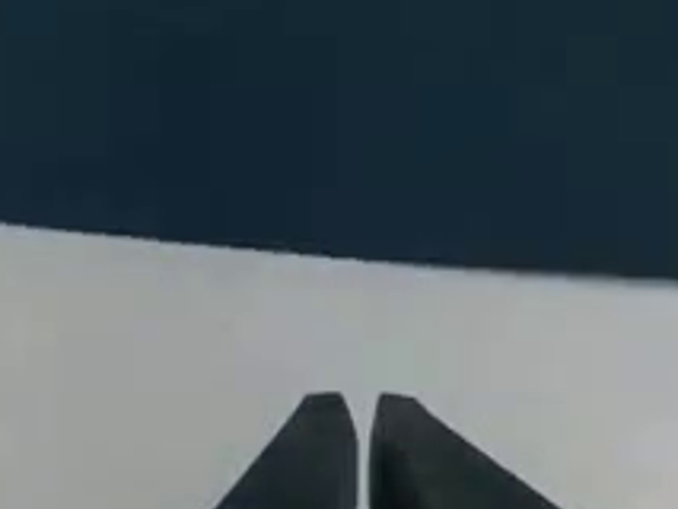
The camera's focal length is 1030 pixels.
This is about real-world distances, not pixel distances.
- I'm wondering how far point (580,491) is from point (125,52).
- ~0.116 m
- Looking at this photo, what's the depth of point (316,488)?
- It's 0.080 m away.
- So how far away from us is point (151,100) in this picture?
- Point (151,100) sits about 0.116 m away.
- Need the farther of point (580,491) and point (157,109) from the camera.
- Probably point (580,491).
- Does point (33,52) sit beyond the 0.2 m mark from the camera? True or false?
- false
